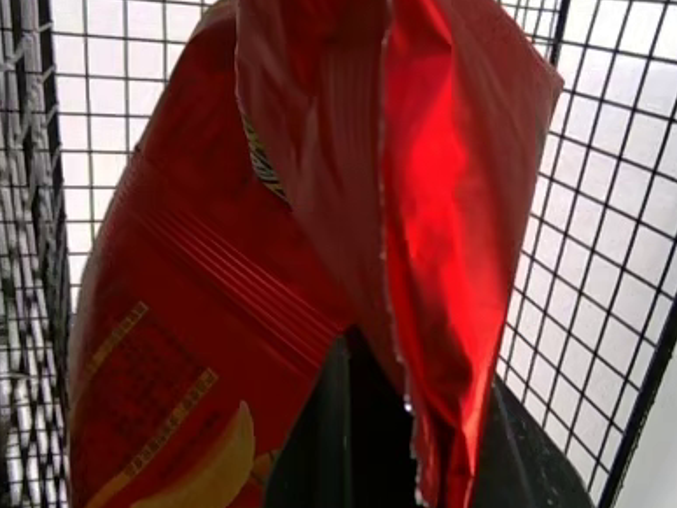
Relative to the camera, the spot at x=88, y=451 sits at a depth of 137 mm.
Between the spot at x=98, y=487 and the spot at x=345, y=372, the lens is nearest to the spot at x=345, y=372.
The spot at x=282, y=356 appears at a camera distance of 120 mm.
